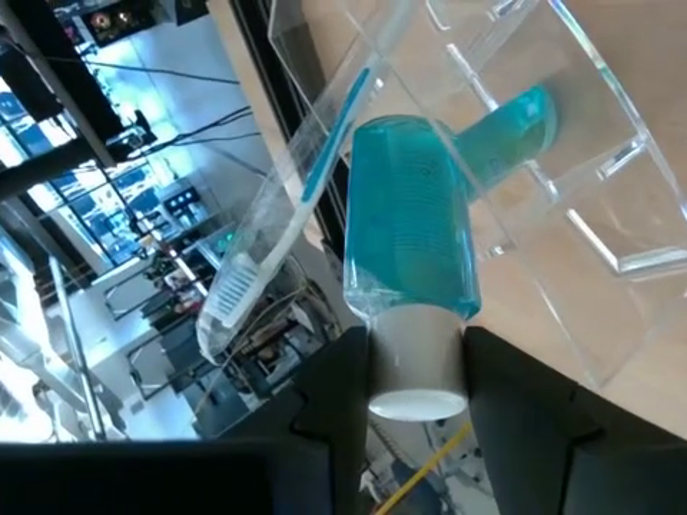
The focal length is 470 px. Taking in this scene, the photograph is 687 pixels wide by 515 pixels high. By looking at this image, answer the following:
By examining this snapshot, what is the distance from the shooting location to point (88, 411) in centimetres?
475.5

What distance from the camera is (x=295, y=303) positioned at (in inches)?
175.04

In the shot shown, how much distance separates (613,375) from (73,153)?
0.934 meters

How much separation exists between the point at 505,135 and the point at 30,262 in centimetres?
536.7

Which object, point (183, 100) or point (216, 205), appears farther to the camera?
point (216, 205)

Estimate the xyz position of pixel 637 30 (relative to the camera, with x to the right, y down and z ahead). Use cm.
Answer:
(9.8, -7.6, 14.8)

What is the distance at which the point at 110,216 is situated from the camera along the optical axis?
4553 mm

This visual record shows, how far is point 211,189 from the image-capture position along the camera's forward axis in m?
5.127

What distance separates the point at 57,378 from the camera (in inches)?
184.40

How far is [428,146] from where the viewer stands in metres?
0.125

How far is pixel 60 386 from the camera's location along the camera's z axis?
468.9 centimetres

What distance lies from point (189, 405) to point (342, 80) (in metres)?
4.875

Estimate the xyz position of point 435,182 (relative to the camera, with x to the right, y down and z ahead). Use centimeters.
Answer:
(2.4, -2.0, 12.0)

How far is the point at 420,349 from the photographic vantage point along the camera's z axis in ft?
0.315

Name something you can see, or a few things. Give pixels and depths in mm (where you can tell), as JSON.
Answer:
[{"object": "clear plastic cup", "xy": [584, 172]}, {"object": "teal toothpaste tube", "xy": [410, 212], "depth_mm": 114}, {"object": "blue-and-white toothbrush", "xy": [315, 179], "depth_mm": 196}]

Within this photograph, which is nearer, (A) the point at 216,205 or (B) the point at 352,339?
(B) the point at 352,339

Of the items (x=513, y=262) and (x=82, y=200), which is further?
(x=82, y=200)

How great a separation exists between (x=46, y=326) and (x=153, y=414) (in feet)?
4.396
